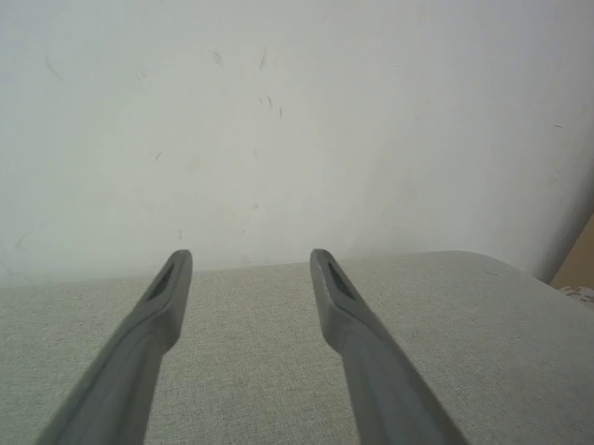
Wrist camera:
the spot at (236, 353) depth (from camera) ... 24.9 centimetres.
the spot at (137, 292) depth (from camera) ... 31.8 centimetres.
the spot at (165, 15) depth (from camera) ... 35.7 centimetres.
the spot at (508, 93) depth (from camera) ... 61.5 centimetres.
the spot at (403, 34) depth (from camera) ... 48.6 centimetres.
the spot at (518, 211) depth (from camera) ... 77.7 centimetres.
